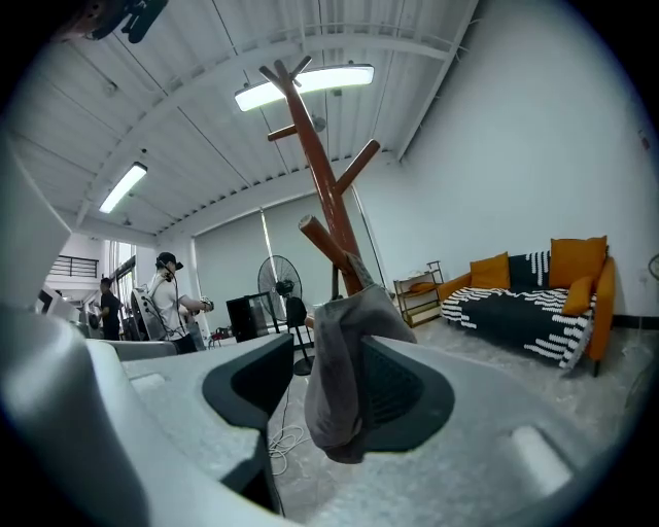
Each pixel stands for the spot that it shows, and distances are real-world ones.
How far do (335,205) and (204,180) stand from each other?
278.3 centimetres

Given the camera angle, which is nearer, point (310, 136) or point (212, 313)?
point (310, 136)

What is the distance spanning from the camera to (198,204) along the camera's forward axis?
2293 millimetres

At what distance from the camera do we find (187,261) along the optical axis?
8.163 feet

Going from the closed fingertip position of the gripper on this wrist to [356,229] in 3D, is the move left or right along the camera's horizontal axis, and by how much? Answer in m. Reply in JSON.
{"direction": "right", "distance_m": 0.479}

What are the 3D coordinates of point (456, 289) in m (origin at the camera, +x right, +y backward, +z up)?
(1.571, -1.584, -0.351)

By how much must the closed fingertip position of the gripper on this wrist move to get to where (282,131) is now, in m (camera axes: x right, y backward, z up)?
(-0.087, -0.150, 0.318)

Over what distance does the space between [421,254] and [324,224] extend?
5.443 feet

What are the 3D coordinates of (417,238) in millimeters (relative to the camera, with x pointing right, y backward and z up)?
(1420, -2283, 368)

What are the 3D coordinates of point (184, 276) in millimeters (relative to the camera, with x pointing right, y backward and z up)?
(-2880, -2456, -303)

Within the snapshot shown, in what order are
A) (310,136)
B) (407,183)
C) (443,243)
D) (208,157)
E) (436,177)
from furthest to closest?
(407,183) > (443,243) > (436,177) > (208,157) > (310,136)

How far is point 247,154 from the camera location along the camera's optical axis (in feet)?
5.717

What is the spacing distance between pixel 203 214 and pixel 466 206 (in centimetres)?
428.1

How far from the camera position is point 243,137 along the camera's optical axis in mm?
1451

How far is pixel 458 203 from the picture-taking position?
1597 millimetres

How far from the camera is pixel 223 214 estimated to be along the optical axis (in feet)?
8.204

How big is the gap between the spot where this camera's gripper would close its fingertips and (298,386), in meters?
1.713

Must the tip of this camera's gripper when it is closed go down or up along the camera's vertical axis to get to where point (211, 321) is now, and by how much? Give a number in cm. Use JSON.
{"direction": "down", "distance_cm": 114.8}

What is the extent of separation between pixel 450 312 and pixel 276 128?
2.949 metres

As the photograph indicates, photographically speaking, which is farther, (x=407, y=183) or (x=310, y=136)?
(x=407, y=183)

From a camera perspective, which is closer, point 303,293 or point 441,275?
point 441,275

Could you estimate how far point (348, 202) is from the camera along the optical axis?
8.569 ft

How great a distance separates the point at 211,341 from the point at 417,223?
4.355m

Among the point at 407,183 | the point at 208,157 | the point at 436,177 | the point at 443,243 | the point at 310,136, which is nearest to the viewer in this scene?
the point at 310,136

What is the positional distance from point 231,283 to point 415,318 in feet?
10.169

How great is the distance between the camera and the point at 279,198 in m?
2.472

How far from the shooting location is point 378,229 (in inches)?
92.27
